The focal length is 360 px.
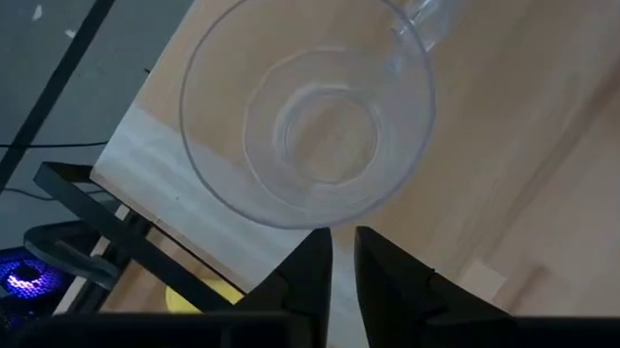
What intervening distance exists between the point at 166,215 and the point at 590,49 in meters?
0.225

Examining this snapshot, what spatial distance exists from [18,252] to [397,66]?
0.991 metres

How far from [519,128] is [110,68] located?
148.2cm

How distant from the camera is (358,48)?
0.184 m

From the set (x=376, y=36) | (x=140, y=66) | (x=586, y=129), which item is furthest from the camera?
(x=140, y=66)

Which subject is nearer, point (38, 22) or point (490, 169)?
point (490, 169)

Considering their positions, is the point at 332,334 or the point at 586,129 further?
the point at 586,129

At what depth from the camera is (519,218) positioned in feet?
0.994

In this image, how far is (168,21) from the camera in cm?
130.2

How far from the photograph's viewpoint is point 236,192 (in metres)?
0.191

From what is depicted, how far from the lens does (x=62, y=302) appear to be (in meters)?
0.376

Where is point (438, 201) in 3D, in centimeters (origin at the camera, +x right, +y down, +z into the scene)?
(6.2, 1.3, 17.3)

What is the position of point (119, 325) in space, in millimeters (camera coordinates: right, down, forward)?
(-18, 14, 34)

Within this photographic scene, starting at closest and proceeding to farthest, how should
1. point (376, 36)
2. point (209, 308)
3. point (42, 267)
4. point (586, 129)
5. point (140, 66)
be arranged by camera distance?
point (209, 308) → point (376, 36) → point (586, 129) → point (42, 267) → point (140, 66)

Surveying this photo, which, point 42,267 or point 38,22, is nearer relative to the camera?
point 42,267

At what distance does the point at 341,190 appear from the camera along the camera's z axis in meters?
0.181

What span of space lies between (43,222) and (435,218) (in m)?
1.657

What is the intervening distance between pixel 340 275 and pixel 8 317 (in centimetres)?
78.8

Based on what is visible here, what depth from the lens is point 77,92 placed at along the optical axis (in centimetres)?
136.3

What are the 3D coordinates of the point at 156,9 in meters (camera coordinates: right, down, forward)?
(-0.552, -0.592, 1.313)

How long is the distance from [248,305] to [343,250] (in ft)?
0.400

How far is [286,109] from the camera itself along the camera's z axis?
0.620 ft

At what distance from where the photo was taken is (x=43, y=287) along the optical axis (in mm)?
785
